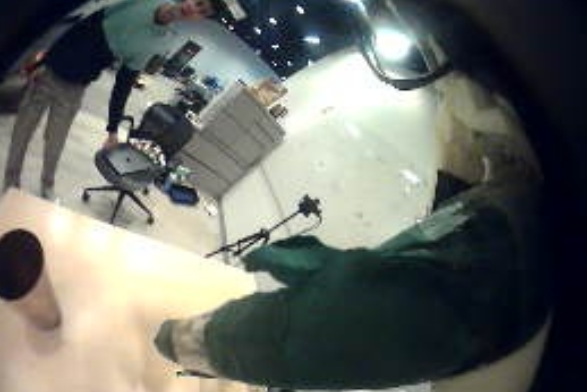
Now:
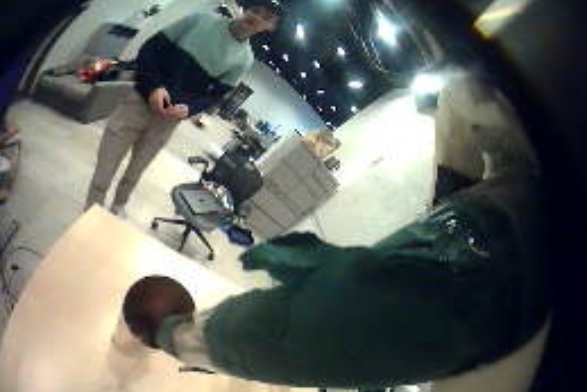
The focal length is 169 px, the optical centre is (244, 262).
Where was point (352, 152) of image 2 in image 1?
[301, 101]
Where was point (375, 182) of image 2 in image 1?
[324, 129]
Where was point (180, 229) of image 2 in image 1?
[113, 197]
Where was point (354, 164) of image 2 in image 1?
[303, 112]
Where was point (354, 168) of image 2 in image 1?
[302, 116]
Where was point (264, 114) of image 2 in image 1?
[212, 69]
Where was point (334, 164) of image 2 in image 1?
[280, 112]
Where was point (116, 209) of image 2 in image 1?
[46, 189]
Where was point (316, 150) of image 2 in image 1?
[260, 99]
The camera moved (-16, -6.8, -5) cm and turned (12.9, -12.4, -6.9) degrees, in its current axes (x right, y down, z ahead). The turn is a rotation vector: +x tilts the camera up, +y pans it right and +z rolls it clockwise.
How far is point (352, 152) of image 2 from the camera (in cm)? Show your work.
Same point in image 1: (301, 101)
Lens distortion: too large to triangulate
Depth by eye ≈ 186.4 cm
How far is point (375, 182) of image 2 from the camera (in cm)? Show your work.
Same point in image 1: (324, 129)
Lens distortion: too large to triangulate
Depth by eye ≈ 144.3 cm
